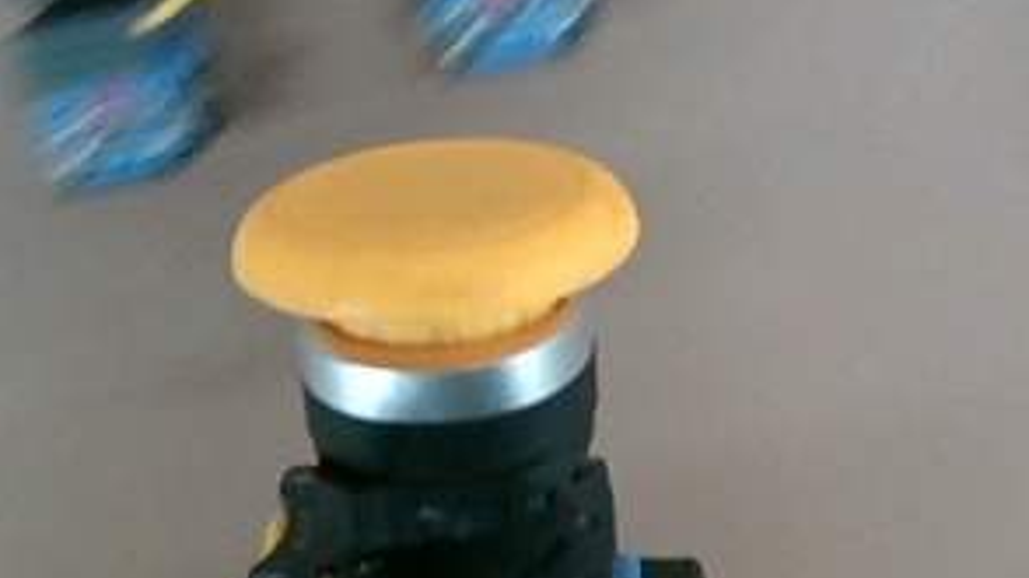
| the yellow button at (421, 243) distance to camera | 12.6 centimetres. |
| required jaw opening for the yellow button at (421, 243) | 3.8 centimetres. |
